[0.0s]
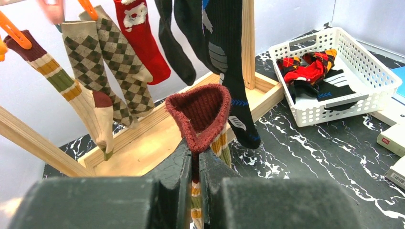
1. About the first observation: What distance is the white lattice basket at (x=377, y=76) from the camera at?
47.5 centimetres
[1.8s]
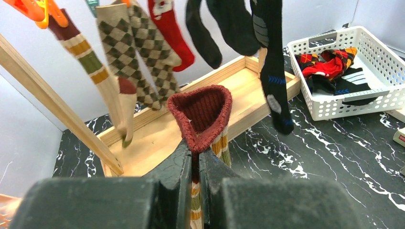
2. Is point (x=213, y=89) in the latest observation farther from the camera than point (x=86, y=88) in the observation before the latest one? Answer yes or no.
No
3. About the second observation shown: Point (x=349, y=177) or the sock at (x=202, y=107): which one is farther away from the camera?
Point (x=349, y=177)
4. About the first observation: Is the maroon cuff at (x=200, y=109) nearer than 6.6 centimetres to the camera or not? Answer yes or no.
No
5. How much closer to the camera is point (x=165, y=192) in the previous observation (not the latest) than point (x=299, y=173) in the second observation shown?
40.1 centimetres
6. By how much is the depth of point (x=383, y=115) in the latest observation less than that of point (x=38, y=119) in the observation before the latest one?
15.2 centimetres
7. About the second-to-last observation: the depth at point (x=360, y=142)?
45.4 centimetres
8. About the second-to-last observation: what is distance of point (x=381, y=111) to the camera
47.1 centimetres
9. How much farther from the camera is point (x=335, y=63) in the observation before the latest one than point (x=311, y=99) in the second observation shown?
14.3 centimetres
